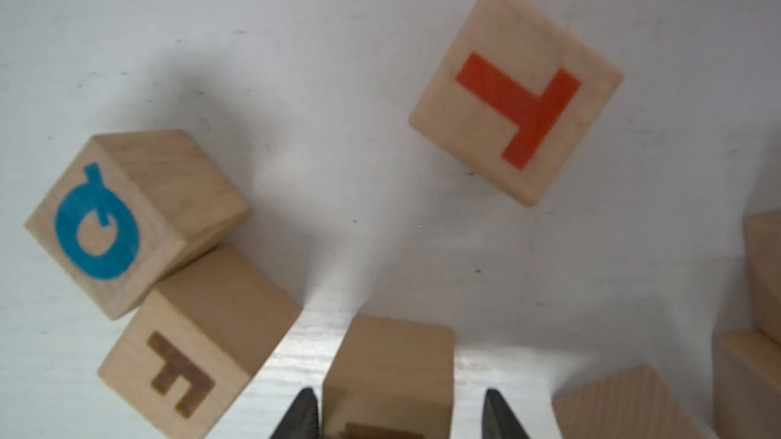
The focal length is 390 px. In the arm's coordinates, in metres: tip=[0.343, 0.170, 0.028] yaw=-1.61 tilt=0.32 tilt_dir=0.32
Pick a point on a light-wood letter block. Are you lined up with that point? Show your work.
Light-wood letter block: at (215, 318)
Going straight down, the gripper lands at: (403, 412)
Offset right in the picture ≈ -0.045 m
Offset up in the picture ≈ 0.022 m
Picture right, in the arm's axes = (cos(yaw), sin(yaw)) = (cos(-1.61), sin(-1.61)) = (-0.039, -0.999)
Picture up, in the arm's axes = (-sin(yaw), cos(yaw)) = (0.999, -0.039)
Move = offset right · picture right + offset up · picture up = -0.045 · (-0.039, -0.999) + 0.022 · (0.999, -0.039) = (0.024, 0.044) m
Goal = tip + move = (0.343, 0.170) + (0.024, 0.044) = (0.367, 0.214) m
Length of the move = √(0.024² + 0.044²) = 0.050 m
Lined up (within 0.02 m)? 0.050 ≥ 0.02, so no
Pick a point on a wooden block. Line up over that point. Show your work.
Wooden block: at (515, 97)
Going straight down, the gripper lands at: (403, 412)
Offset right in the picture ≈ 0.022 m
Offset up in the picture ≈ 0.070 m
Picture right, in the arm's axes = (cos(yaw), sin(yaw)) = (cos(-1.61), sin(-1.61)) = (-0.039, -0.999)
Picture up, in the arm's axes = (-sin(yaw), cos(yaw)) = (0.999, -0.039)
Move = offset right · picture right + offset up · picture up = 0.022 · (-0.039, -0.999) + 0.070 · (0.999, -0.039) = (0.069, -0.025) m
Goal = tip + move = (0.343, 0.170) + (0.069, -0.025) = (0.412, 0.145) m
Length of the move = √(0.069² + (-0.025)²) = 0.073 m
Already lined up (within 0.02 m)? 0.073 ≥ 0.02, so no
